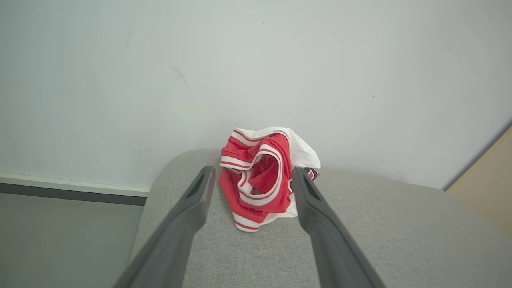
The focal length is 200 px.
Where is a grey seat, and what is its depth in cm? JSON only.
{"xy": [431, 245], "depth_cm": 33.9}
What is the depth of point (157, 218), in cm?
28.1
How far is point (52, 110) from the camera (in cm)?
41.2
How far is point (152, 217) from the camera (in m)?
0.287
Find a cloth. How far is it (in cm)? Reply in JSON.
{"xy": [262, 153], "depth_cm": 23.1}
